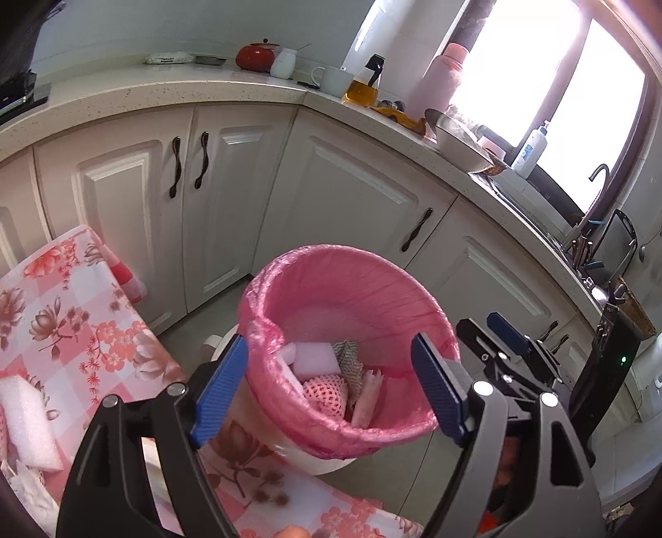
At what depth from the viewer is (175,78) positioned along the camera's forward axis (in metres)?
0.262

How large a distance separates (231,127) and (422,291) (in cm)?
47.8

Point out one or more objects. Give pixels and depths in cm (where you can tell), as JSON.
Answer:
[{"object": "pink net sleeve", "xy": [327, 395]}, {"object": "patterned cloth", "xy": [350, 356], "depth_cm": 39.4}, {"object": "white foam block", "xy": [315, 358], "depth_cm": 36.8}, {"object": "floral tablecloth", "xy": [83, 323]}, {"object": "bin", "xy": [290, 449]}]

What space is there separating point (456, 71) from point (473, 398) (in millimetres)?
943

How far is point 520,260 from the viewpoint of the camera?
0.447m

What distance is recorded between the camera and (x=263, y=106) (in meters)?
0.466

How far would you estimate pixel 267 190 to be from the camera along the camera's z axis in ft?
2.340

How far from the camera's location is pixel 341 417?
0.309 metres

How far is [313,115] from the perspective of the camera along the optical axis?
547mm

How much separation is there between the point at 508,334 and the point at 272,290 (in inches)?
9.61

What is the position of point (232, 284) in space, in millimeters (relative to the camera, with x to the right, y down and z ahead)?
(-383, 46, 957)

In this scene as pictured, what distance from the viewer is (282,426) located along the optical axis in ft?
0.651

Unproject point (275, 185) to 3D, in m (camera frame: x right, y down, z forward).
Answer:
(-0.158, -0.257, 0.710)

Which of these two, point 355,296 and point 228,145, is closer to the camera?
point 355,296

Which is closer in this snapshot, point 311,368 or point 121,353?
point 121,353

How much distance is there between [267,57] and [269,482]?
40.59 inches

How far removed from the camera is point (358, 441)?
0.162 metres

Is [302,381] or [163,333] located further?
[163,333]
